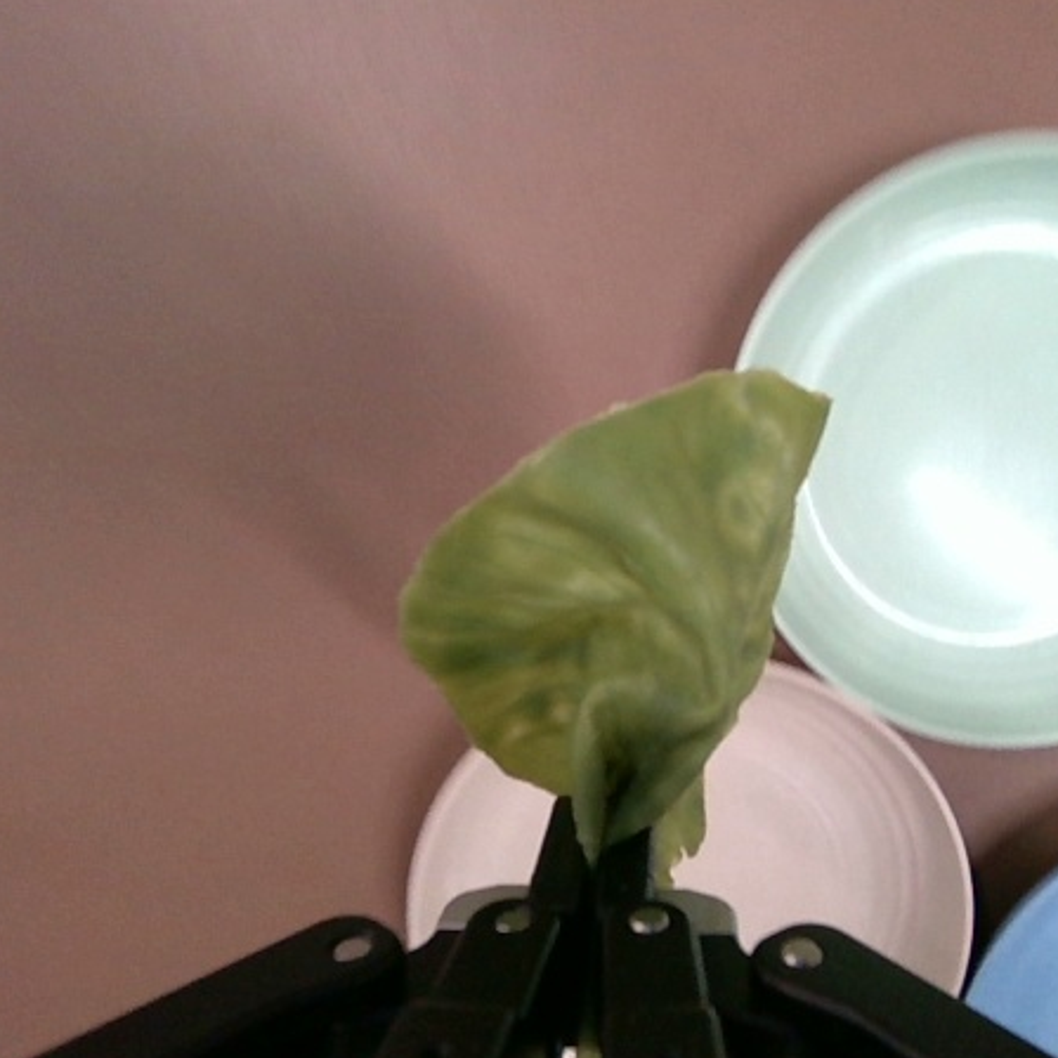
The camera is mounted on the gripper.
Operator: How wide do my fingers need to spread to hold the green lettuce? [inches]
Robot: In reality, the green lettuce is 2.1 inches wide.
